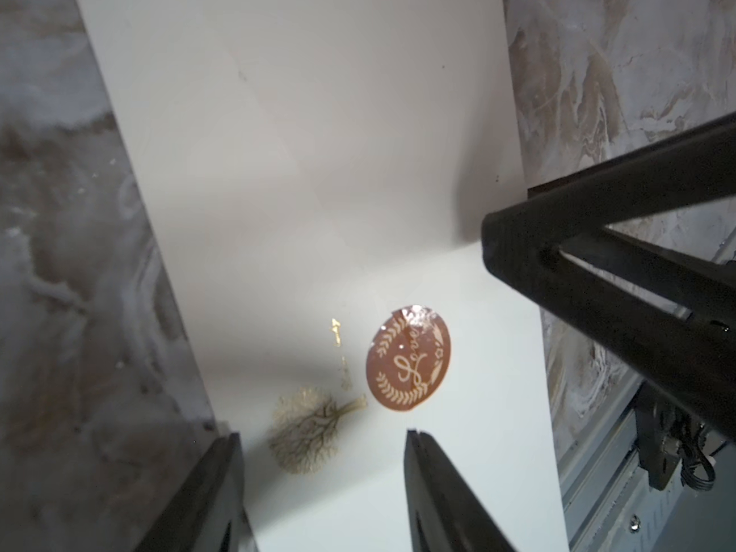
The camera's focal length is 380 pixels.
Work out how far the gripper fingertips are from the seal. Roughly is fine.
Roughly 44 mm.
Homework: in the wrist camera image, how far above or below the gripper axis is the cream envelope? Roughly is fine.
69 mm up.
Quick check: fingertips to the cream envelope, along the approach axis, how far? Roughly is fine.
Roughly 39 mm.
